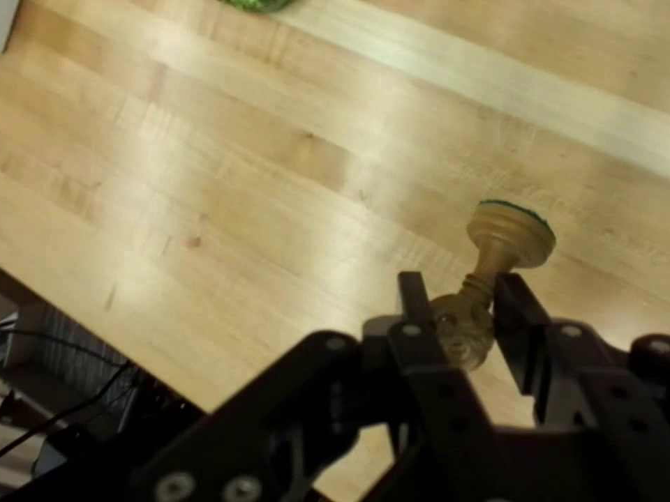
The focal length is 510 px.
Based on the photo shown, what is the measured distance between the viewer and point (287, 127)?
12.60 inches

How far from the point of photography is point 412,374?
99 mm

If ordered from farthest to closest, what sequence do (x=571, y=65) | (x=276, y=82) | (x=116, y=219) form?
(x=116, y=219)
(x=276, y=82)
(x=571, y=65)

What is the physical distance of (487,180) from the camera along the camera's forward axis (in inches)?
10.68

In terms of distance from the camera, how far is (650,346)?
0.114 m

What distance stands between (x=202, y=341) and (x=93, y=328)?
0.106m

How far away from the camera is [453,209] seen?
281 millimetres

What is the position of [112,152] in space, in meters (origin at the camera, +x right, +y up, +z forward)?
(-0.161, 0.072, 0.385)

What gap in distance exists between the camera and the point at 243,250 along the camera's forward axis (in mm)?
345

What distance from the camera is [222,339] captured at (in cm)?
36.1

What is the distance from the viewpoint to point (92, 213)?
1.313 feet

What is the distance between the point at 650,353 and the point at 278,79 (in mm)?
266

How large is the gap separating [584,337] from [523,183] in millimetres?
159

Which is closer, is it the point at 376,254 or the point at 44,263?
the point at 376,254

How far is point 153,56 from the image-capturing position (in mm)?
357

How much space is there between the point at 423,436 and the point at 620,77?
0.750ft

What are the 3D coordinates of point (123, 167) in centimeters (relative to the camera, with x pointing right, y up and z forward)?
(-15.1, 6.0, 38.1)

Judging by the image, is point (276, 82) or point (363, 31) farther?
point (276, 82)

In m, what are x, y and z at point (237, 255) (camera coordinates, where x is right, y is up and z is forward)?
(-0.065, -0.003, 0.348)

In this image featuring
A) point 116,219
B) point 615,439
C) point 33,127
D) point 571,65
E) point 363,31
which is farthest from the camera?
point 33,127

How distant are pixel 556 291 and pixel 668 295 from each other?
0.052 m

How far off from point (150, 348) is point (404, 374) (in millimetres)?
331
